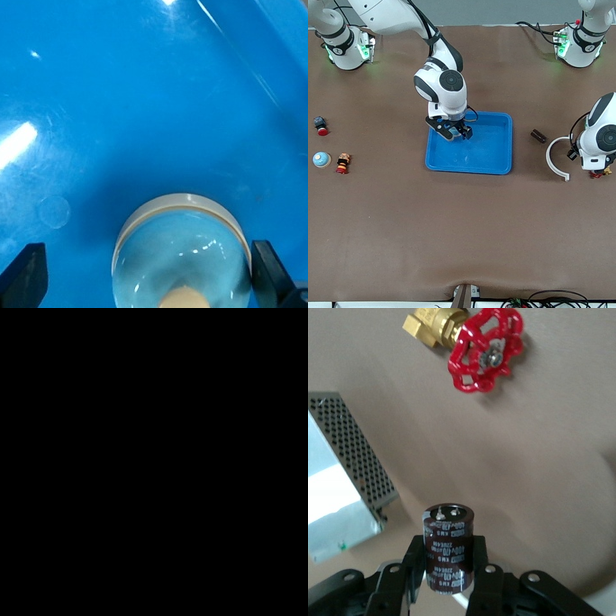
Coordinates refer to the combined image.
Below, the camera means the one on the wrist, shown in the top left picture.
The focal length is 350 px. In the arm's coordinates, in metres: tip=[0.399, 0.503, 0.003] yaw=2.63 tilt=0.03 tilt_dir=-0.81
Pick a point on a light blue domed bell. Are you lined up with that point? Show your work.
Light blue domed bell: at (183, 268)
Going straight down, the gripper lands at: (148, 248)
Error right in the picture ≈ 0.016 m
Error up in the picture ≈ 0.004 m
Picture right, in the arm's axes = (cos(yaw), sin(yaw)) = (cos(2.63), sin(2.63)) = (-0.872, 0.490)
Picture up, in the arm's axes = (-sin(yaw), cos(yaw)) = (-0.490, -0.872)
Move = error right × picture right + error up × picture up = 0.016 × (-0.872, 0.490) + 0.004 × (-0.490, -0.872) = (-0.016, 0.004) m
Target = tip + move = (0.399, 0.503) + (-0.016, 0.004) = (0.383, 0.507) m
Length of the move = √((-0.016)² + 0.004²) = 0.016 m
Lined up (within 0.02 m)? 0.016 < 0.02, so yes
